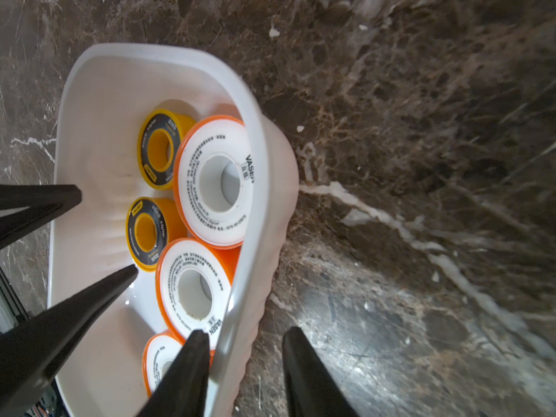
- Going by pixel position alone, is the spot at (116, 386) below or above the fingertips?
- The spot at (116, 386) appears below the fingertips in the image.
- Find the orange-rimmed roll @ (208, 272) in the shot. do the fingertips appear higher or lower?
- In the shot, the fingertips appear lower than the orange-rimmed roll @ (208, 272).
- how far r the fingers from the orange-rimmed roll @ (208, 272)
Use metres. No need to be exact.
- Something like 0.06 metres.
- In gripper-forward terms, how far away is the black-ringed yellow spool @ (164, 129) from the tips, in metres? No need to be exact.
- 0.11 metres.
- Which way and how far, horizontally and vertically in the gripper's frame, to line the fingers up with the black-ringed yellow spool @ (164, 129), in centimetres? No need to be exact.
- Shift 6 centimetres to the left and 6 centimetres up.
